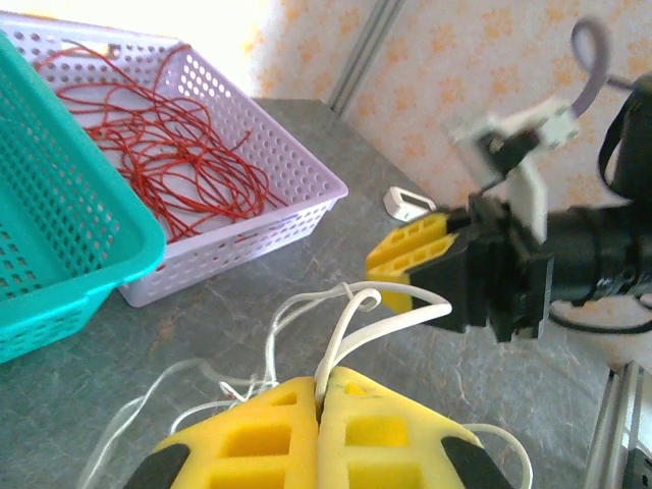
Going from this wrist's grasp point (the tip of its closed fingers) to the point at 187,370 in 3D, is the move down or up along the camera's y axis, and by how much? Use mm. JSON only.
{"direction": "down", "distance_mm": 64}

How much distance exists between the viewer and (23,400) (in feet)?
0.831

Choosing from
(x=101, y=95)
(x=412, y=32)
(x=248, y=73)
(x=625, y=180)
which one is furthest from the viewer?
(x=412, y=32)

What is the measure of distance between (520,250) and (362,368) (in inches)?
8.64

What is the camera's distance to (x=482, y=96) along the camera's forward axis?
2.312 feet

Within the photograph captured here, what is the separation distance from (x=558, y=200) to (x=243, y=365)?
23.67 inches

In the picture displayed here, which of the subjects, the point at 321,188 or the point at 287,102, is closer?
the point at 321,188

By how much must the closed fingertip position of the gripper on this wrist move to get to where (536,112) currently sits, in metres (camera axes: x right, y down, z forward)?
(0.106, -0.101, 0.103)

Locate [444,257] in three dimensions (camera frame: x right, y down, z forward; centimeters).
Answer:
(7.1, 0.7, 23.1)

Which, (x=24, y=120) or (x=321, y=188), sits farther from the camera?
(x=321, y=188)

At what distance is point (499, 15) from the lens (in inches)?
25.84

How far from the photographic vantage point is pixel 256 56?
66.1cm

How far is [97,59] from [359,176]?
15.88 inches

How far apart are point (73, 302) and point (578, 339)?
2.240ft

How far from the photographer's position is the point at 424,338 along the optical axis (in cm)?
46.3

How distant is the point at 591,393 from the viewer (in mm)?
534

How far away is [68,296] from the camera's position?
20.3 centimetres

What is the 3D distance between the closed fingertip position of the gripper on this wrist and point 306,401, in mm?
19

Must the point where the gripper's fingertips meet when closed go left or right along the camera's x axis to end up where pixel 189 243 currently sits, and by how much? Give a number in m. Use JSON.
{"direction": "left", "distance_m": 0.098}

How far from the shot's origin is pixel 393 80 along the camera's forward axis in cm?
80.3

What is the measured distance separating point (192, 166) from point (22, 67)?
19.6cm

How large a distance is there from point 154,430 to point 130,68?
45.5 cm

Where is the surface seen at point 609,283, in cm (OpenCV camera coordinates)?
(16.6, 2.2, 22.8)

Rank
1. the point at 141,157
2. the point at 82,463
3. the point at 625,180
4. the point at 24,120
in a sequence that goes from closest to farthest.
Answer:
the point at 625,180 < the point at 82,463 < the point at 24,120 < the point at 141,157

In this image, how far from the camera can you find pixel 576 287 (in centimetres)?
23.3

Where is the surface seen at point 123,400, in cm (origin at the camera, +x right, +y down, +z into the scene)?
(-13.8, 10.9, 27.9)
